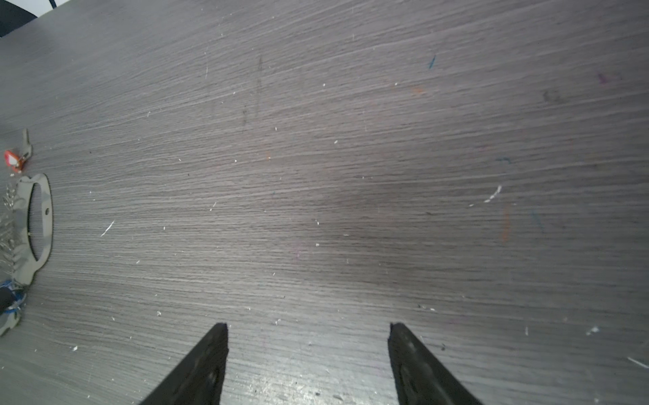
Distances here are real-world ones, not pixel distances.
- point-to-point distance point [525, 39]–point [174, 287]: 30.7 centimetres
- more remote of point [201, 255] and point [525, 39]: point [201, 255]
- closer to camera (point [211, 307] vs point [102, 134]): point [211, 307]
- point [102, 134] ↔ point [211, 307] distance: 25.0 centimetres
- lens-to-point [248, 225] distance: 18.5 centimetres
